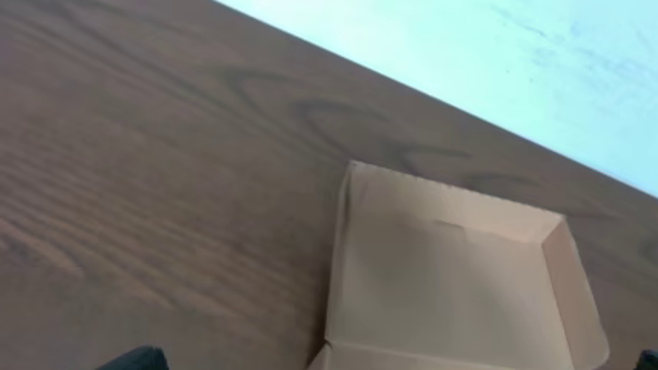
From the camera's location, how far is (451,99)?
1.986 feet

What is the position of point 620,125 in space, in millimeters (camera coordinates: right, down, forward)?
(346, -72, 551)

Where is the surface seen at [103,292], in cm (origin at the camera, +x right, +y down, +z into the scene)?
(-17.3, 8.4, 41.1)

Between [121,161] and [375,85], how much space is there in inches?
11.26

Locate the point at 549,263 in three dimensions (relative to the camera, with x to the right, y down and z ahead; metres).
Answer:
(0.193, 0.068, 0.413)

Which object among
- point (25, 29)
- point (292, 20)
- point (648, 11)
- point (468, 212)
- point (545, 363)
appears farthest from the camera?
point (292, 20)

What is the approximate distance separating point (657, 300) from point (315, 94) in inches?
17.94

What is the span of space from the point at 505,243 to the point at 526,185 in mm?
171

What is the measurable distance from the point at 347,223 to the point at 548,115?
329 millimetres

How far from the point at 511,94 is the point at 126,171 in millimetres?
418

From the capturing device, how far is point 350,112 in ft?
1.86

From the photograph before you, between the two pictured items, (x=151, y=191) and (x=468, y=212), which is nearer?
(x=468, y=212)

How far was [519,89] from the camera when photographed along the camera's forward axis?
1.845 ft

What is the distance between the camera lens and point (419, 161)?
549 mm

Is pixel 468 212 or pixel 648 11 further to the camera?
pixel 648 11

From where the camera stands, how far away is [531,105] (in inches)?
22.54

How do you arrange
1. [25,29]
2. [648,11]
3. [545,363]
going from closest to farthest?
[545,363], [648,11], [25,29]

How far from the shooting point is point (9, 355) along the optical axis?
0.38 meters

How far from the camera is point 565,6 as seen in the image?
1.563ft

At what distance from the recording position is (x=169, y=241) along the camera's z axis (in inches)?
17.46

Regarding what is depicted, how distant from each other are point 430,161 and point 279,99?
0.18m

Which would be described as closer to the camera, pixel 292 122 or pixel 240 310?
pixel 240 310

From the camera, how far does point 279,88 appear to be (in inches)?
22.12
